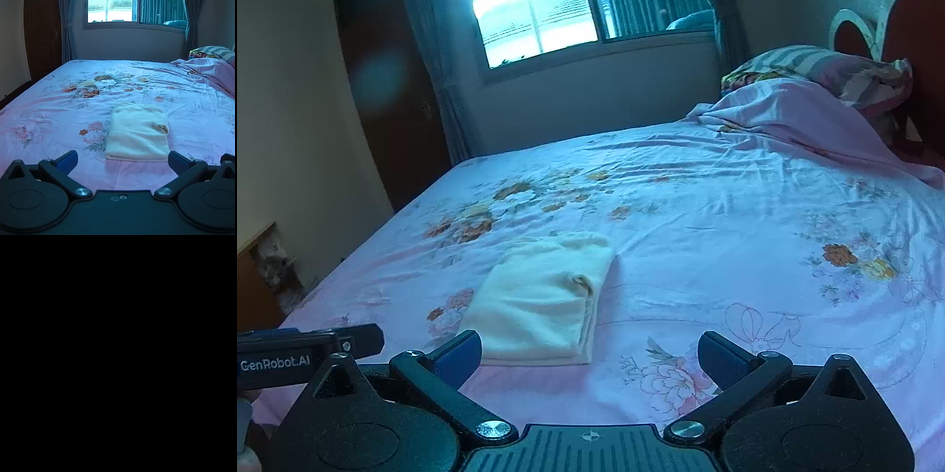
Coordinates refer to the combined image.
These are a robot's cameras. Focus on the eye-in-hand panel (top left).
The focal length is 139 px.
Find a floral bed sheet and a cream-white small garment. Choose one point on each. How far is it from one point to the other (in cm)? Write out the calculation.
Floral bed sheet: pixel (52, 111), depth ≈ 58.3 cm
Cream-white small garment: pixel (138, 131), depth ≈ 43.3 cm
Difference in the image plane ≈ 38.2 cm
Depth difference = 58.3 − 43.3 = 15.0 cm
Total distance = √(difference in the image plane² + depth difference²) = √(38.2² + 15.0²) = 41.0 cm
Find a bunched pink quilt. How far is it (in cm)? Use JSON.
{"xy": [211, 71], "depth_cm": 87.0}
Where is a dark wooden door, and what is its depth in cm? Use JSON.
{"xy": [41, 35], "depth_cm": 183.2}
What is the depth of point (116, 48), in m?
1.95
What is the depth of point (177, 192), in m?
0.06
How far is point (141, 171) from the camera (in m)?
0.34
